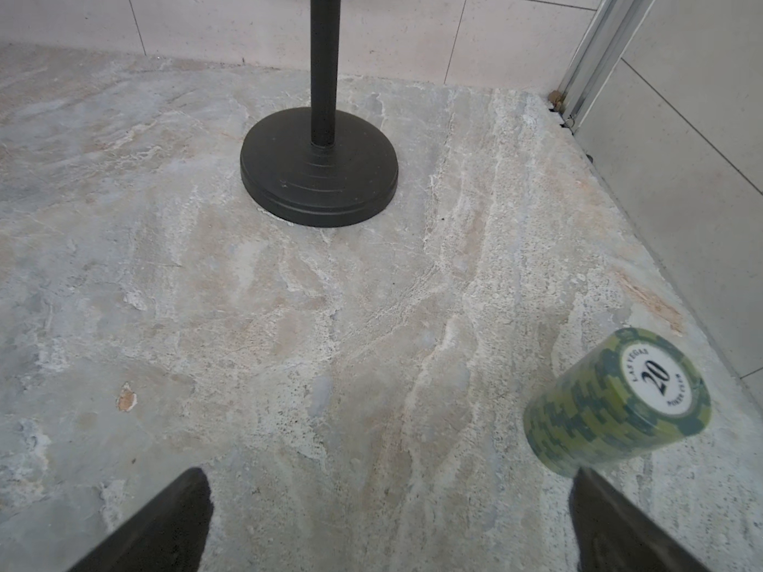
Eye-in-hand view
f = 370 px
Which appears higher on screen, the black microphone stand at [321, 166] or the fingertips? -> The black microphone stand at [321, 166] is higher in the shot.
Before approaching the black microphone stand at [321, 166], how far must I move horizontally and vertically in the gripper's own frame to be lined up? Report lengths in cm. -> It's 4.5 cm left and 3.7 cm up in the gripper's frame.
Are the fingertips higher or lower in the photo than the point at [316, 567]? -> In the photo, the fingertips appear higher than the point at [316, 567].
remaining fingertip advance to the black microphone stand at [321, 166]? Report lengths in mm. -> 194 mm along the approach axis.
